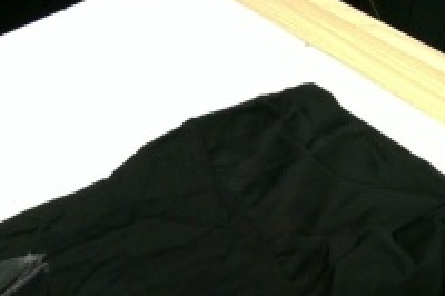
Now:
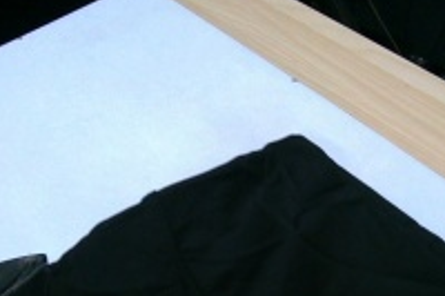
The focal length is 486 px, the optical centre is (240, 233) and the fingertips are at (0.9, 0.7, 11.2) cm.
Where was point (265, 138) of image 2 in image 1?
[283, 85]
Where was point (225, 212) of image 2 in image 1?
[250, 138]
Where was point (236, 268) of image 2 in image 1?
[260, 179]
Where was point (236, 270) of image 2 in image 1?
[260, 180]
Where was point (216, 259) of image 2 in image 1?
[243, 172]
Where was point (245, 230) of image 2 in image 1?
[267, 151]
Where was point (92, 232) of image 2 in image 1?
[139, 152]
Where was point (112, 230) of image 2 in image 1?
[156, 149]
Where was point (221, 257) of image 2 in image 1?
[247, 170]
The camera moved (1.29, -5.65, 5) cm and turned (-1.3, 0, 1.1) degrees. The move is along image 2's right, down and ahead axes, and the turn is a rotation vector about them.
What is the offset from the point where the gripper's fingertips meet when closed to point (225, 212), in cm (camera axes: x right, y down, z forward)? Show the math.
Same point in image 1: (250, 138)
Lens distortion: small
Without the rotation = (250, 138) rotated by (1.3, 0, -1.1) degrees = (248, 126)
Shift in y = 126 - 212 = -86 px
Pixels from centre = 126 - 233 = -107 px
Depth = (focal length * move down - pixels from centre * move ahead) / shift = (486 * (-5.65) - (-107) * 5) / (-86) = (-2745.9 - (-535)) / (-86) = -2210.9 / (-86) = 25.7 cm
Right of the camera = (x - centre x) * depth / focal length = (225 - 240) * 25.7 / 486 = -0.8 cm
Down from the camera = (y - centre y) * depth / focal length = (212 - 233) * 25.7 / 486 = -1.1 cm
Offset = (right, down, depth) - fingertips = (-0.8, -1.1, 25.7) - (0.9, 0.7, 11.2) = (-1.7, -1.8, 14.5) cm
Would the fingertips close on that exact spot? no
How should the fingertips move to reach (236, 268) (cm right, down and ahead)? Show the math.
Same point in image 1: (260, 179)
Lens distortion: small
Without the rotation = (260, 179) rotated by (1.3, 0, -1.1) degrees = (259, 167)
Shift in y = 167 - 268 = -101 px
Pixels from centre = 167 - 233 = -66 px
Depth = (focal length * move down - pixels from centre * move ahead) / shift = (486 * (-5.65) - (-66) * 5) / (-101) = (-2745.9 - (-330)) / (-101) = -2415.9 / (-101) = 23.9 cm
Right of the camera = (x - centre x) * depth / focal length = (236 - 240) * 23.9 / 486 = -0.2 cm
Down from the camera = (y - centre y) * depth / focal length = (268 - 233) * 23.9 / 486 = 1.7 cm
Offset = (right, down, depth) - fingertips = (-0.2, 1.7, 23.9) - (0.9, 0.7, 11.2) = (-1.1, 1.0, 12.7) cm
Would the fingertips close on that exact spot? no
